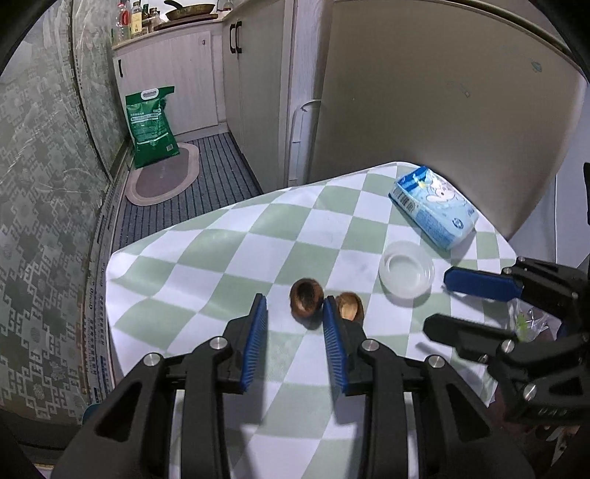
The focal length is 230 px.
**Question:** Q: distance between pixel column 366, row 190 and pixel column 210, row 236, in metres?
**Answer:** 0.128 m

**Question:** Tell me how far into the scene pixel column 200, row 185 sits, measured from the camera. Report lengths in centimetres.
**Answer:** 88.7 cm

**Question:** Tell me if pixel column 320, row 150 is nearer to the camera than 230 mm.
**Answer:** no

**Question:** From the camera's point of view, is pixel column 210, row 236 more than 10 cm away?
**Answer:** yes

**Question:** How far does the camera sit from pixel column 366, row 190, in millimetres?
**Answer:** 179 mm

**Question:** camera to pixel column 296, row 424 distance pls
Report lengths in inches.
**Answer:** 3.2 in

